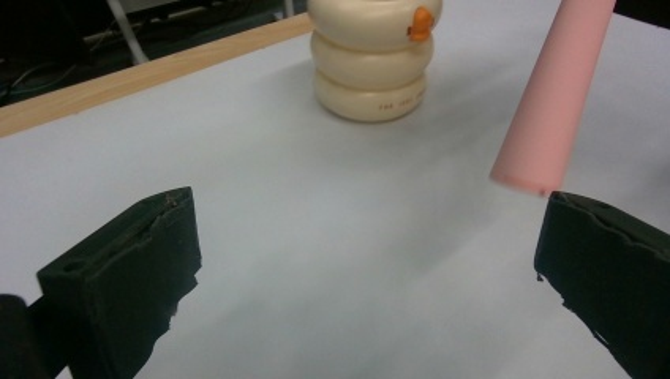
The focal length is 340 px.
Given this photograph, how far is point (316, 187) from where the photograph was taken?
0.254 meters

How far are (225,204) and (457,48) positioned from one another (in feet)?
1.012

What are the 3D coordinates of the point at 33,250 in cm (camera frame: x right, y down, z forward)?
(-19.7, 3.9, 22.2)

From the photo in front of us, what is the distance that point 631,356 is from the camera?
2.64 inches

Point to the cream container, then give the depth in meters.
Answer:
[372, 71], 0.259 meters

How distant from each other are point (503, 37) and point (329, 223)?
0.331 meters

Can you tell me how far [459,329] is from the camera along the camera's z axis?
0.608ft

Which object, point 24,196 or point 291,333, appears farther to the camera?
point 24,196

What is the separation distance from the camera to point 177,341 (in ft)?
0.602

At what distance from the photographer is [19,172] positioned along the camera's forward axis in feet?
0.884

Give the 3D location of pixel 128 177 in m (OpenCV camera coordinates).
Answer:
(-0.160, -0.010, 0.264)

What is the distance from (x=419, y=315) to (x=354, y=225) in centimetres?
7.0

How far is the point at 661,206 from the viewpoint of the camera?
9.32 inches

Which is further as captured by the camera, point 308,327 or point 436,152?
point 436,152

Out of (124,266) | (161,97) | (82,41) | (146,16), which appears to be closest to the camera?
(124,266)

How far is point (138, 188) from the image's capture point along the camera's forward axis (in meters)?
0.256

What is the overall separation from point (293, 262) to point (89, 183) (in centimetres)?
17.6

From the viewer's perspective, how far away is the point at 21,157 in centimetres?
28.1
